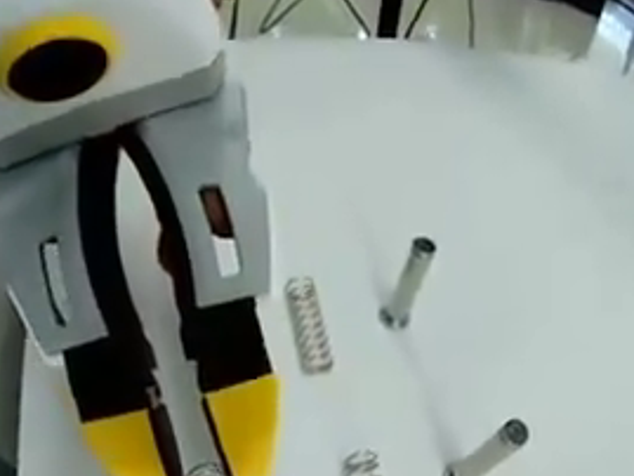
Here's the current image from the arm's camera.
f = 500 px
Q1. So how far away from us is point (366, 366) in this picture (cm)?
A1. 25.0

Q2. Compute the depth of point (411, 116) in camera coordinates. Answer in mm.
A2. 435

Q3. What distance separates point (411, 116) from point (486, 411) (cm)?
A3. 27.4

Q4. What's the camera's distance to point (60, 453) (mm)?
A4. 192

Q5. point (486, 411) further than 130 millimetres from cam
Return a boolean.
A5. True

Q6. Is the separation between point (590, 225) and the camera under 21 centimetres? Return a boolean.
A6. False

